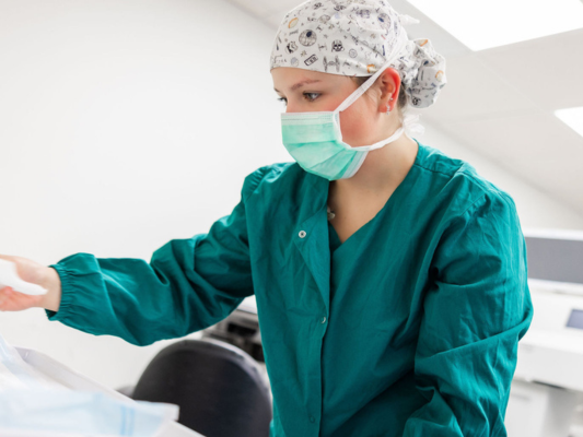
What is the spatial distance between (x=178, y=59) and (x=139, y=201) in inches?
27.6

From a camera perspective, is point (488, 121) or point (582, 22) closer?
point (582, 22)

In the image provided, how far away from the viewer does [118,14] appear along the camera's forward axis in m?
2.30

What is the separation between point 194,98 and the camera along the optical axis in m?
2.59

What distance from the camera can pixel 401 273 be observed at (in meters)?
0.91

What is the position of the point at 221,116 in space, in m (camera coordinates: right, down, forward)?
(-0.36, -0.52, 2.71)

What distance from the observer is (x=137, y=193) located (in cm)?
242

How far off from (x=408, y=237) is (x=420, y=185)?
0.35 feet

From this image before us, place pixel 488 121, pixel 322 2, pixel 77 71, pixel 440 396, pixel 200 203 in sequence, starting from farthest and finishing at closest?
pixel 488 121
pixel 200 203
pixel 77 71
pixel 322 2
pixel 440 396

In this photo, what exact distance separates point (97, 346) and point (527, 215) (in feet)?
11.9

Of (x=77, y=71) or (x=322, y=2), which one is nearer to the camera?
(x=322, y=2)

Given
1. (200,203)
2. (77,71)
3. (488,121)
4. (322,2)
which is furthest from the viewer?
(488,121)

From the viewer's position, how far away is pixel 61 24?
6.98ft

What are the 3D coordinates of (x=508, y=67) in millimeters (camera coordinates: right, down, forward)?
(1138, -796, 2744)

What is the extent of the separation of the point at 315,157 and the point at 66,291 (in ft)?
1.65

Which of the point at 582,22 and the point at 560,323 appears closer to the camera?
the point at 582,22

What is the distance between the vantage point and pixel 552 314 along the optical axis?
9.29 ft

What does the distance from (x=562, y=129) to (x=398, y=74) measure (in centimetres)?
282

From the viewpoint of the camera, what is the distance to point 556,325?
9.11ft

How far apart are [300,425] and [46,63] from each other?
181 centimetres

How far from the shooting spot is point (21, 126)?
2.04 metres

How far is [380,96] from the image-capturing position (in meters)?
1.00

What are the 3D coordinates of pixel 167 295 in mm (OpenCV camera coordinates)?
(-240, 150, 1035)
